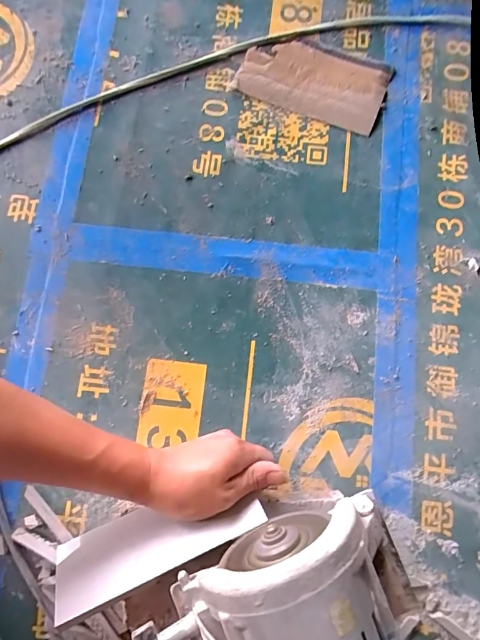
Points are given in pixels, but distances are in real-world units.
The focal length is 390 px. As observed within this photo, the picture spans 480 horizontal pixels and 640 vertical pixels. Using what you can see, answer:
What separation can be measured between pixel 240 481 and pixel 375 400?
0.611 feet

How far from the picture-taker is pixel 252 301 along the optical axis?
17.91 inches

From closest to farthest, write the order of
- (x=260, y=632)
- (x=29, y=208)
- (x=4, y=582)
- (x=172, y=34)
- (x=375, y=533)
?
(x=260, y=632) → (x=375, y=533) → (x=4, y=582) → (x=29, y=208) → (x=172, y=34)

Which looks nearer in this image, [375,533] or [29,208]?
[375,533]

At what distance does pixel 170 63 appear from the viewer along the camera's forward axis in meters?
0.51

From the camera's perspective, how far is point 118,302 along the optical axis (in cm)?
44.9

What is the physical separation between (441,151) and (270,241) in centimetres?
24.6

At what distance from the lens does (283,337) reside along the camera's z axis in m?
0.45

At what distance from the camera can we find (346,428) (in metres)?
0.43

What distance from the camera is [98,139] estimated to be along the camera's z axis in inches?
19.09

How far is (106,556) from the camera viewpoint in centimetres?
32.8

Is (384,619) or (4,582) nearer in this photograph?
(384,619)

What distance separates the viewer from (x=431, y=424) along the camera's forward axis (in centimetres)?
43.0

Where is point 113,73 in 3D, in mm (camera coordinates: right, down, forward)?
(-160, -310, 494)

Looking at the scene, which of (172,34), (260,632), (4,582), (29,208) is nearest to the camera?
(260,632)

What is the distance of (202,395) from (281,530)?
0.18 meters

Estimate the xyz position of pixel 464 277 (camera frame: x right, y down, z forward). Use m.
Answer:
(0.264, -0.050, 0.460)

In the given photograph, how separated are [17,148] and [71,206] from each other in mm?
99

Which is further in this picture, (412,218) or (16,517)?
(412,218)

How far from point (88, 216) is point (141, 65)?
0.22 m

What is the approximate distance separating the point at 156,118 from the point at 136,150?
5.1cm

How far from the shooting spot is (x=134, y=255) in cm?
46.2

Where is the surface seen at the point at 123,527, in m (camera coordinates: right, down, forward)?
(-0.103, 0.184, 0.347)
